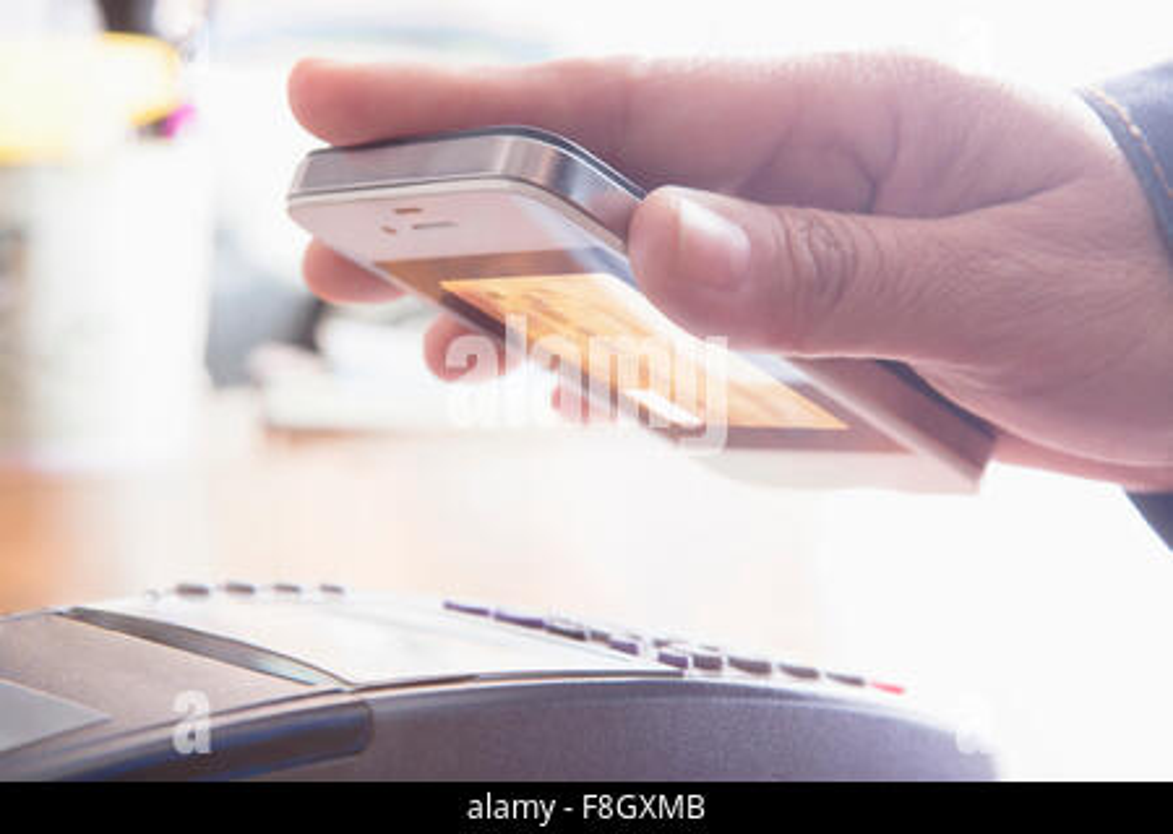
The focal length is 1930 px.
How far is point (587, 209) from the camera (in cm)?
23.5
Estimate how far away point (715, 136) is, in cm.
28.2
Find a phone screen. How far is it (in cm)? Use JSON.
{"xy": [632, 347], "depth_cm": 29.5}
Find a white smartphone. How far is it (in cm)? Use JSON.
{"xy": [598, 319], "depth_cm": 28.2}
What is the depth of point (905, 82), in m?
0.27
